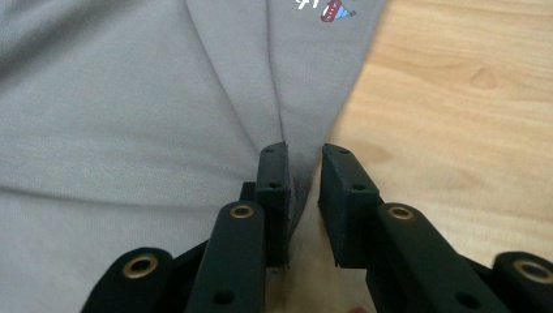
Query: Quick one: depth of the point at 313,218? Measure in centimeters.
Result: Around 9.1 centimeters.
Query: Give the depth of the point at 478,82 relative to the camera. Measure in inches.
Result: About 5.5 inches from the camera.
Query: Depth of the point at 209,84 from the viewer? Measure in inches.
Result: Somewhere near 5.0 inches.
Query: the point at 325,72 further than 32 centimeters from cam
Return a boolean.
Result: False
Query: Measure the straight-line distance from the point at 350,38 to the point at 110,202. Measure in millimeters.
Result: About 133 millimeters, straight-line.
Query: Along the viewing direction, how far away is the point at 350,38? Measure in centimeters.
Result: 14.7 centimeters or so.
